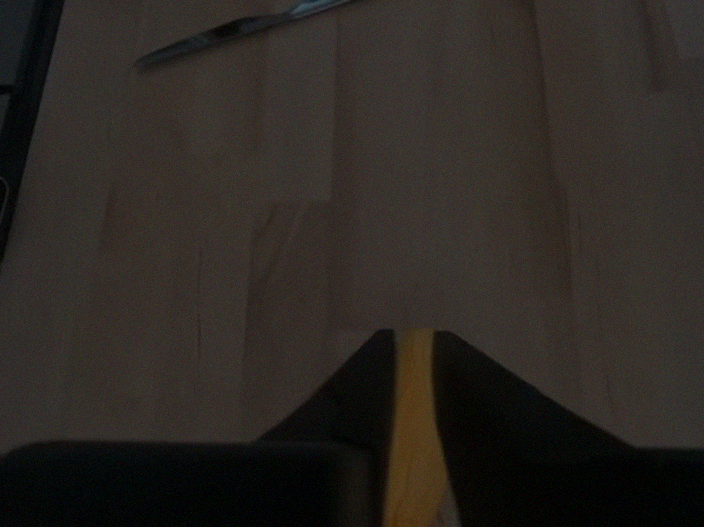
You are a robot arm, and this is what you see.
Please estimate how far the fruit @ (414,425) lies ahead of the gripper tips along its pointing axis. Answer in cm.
7.3 cm
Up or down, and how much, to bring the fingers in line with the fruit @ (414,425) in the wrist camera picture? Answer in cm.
8.1 cm down
